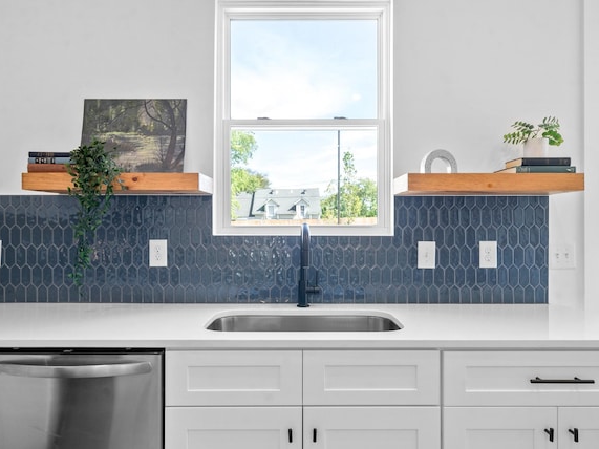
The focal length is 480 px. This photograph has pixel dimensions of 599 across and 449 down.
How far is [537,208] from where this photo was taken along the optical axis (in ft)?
7.32

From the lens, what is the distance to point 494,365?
1549 millimetres

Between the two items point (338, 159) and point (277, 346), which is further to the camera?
point (338, 159)

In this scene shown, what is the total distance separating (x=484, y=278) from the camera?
2.24 m

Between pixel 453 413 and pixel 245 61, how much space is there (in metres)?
1.82

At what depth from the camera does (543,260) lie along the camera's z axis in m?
2.23

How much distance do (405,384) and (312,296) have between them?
0.77m

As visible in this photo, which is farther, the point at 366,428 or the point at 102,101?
the point at 102,101

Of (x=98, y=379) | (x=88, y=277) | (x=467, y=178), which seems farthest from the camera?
(x=88, y=277)

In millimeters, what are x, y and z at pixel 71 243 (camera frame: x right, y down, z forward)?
(-1076, 92, 2269)

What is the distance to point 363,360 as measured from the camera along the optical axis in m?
1.56

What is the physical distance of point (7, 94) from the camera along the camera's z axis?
2.26m

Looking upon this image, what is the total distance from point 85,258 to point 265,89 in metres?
1.15

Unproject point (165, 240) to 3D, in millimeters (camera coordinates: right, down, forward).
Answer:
(-633, 77, 2258)

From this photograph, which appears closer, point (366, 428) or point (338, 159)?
point (366, 428)

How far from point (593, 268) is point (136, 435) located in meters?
2.07

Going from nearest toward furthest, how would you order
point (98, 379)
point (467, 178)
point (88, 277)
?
point (98, 379), point (467, 178), point (88, 277)

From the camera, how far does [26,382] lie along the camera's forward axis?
1.53 metres

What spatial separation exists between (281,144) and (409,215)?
2.34 ft

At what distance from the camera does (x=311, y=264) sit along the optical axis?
88.9 inches

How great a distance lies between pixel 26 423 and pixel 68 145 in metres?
1.26

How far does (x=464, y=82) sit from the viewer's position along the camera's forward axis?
224 centimetres

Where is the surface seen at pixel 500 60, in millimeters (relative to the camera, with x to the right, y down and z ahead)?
(950, -775, 2239)
